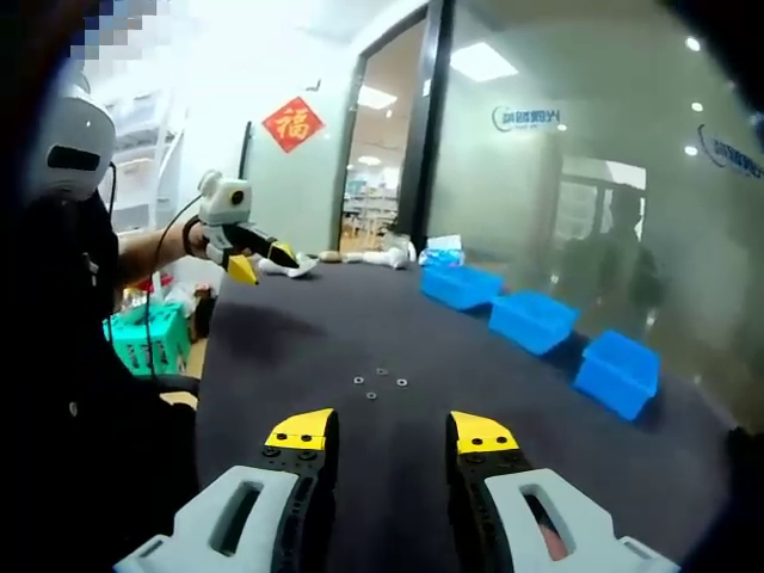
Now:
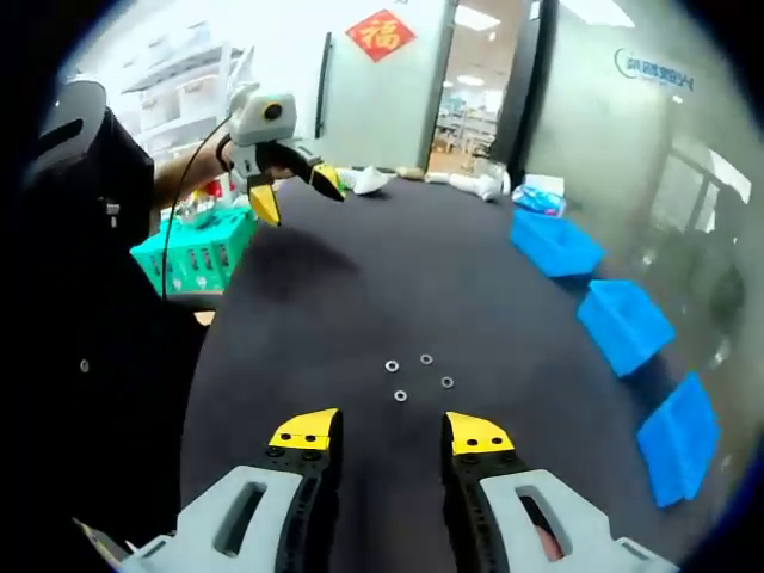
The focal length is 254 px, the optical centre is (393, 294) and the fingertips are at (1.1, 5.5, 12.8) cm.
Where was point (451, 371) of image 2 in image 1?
[403, 375]
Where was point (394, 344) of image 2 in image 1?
[356, 367]
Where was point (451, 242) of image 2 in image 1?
[377, 301]
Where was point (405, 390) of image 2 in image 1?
[374, 392]
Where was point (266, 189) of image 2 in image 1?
[242, 257]
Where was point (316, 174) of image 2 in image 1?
[275, 249]
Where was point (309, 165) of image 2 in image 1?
[268, 242]
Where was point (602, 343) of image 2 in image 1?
[515, 337]
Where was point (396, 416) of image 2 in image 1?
[374, 408]
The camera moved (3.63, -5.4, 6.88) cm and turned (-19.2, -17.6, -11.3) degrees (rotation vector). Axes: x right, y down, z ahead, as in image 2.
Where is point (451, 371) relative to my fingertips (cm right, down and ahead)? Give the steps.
In image 1: (403, 375)
Lens distortion: small
Without the rotation = (403, 375) rotated by (19.2, 17.6, 11.3) degrees = (474, 297)
Shift in y = 297 - 371 = -74 px
Pixels from centre = 297 - 294 = 3 px
Depth = (focal length · move down - pixels from centre · move ahead) / shift = (254 · (-5.4) - 3 · 6.88) / (-74) = (-1371.6 - 20.64) / (-74) = -1392.24 / (-74) = 18.8 cm
Right of the camera ≈ 4.5 cm
Down from the camera ≈ 6.0 cm
From the fingertips = (right, down, depth) - fingertips = (4.5, 6.0, 18.8) - (1.1, 5.5, 12.8) = (3.4, 0.5, 6.0) cm
Between the fingers? no
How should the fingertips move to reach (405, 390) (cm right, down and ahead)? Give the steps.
In image 1: (374, 392)
Lens distortion: small
Without the rotation = (374, 392) rotated by (19.2, 17.6, 11.3) degrees = (442, 305)
Shift in y = 305 - 390 = -85 px
Pixels from centre = 305 - 294 = 11 px
Depth = (focal length · move down - pixels from centre · move ahead) / shift = (254 · (-5.4) - 11 · 6.88) / (-85) = (-1371.6 - 75.68) / (-85) = -1447.28 / (-85) = 17.0 cm
Right of the camera ≈ 0.8 cm
Down from the camera ≈ 6.8 cm
From the fingertips = (right, down, depth) - fingertips = (0.8, 6.8, 17.0) - (1.1, 5.5, 12.8) = (-0.3, 1.3, 4.2) cm
Between the fingers? no
